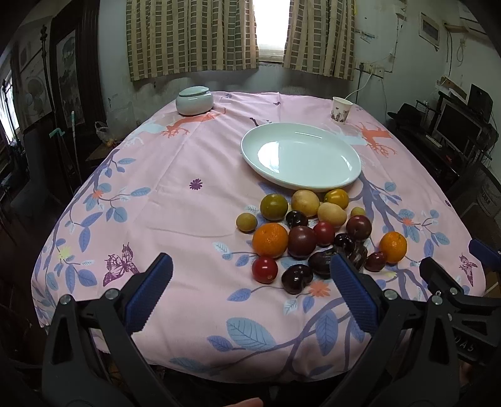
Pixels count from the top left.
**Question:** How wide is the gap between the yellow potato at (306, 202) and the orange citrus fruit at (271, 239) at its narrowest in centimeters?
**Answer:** Approximately 5.5 cm

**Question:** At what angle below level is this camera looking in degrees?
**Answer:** Approximately 46°

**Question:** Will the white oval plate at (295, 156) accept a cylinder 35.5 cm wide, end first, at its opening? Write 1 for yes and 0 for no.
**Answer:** 0

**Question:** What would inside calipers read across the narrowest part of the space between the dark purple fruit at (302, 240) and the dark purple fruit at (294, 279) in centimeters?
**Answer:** Approximately 1.8 cm

